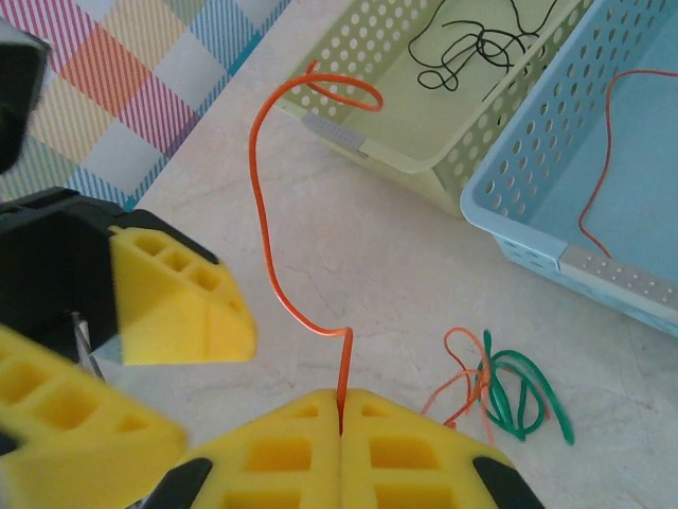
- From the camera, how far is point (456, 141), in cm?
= 25.6
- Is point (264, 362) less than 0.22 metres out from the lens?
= No.
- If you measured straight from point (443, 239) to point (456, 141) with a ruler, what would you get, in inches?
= 3.6
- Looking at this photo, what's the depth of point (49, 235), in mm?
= 143
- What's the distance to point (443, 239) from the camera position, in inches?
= 12.8
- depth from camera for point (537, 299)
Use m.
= 0.270
